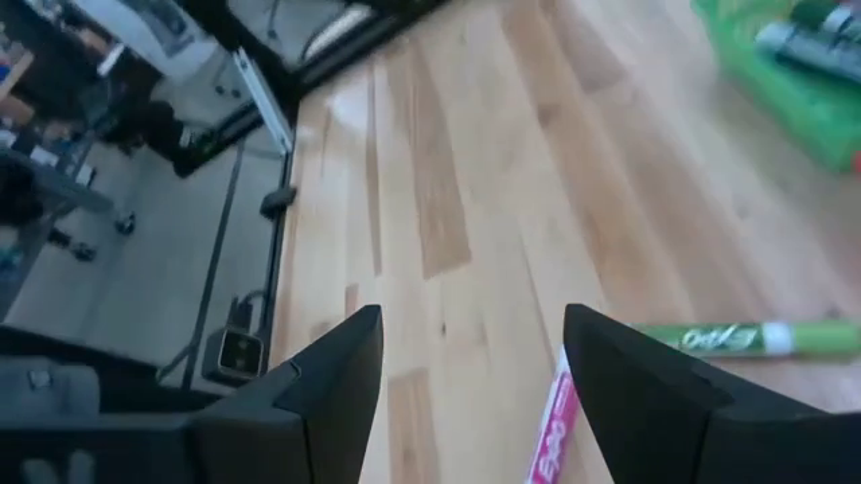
Centering the tool tip on the green marker located at (824, 338) calls for a sideways translation of 0.177 m to the right.
Measured in the wrist cam image, the pink marker located at (563, 402)'s vertical distance from the end effector's aim line is 0.125 m down.
In the left-right direction, the pink marker located at (563, 402) is displaced from the claw by 0.068 m to the right.
The camera is separated from the pink marker located at (563, 402) by 0.260 m.
